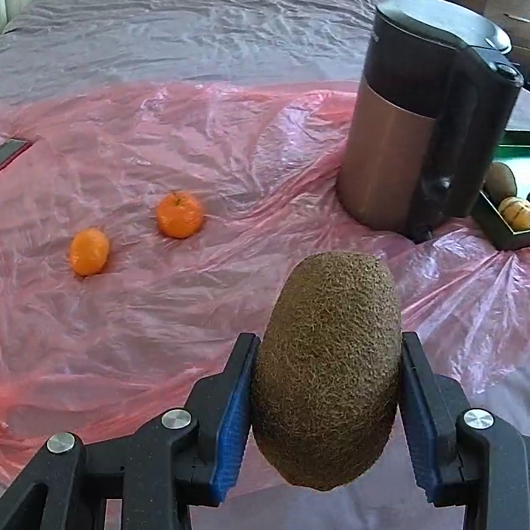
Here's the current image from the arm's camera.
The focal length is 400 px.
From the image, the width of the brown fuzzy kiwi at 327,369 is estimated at 39 millimeters.
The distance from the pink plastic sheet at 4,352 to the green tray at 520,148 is 753 millimeters.
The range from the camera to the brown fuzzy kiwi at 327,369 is 93 millimeters.
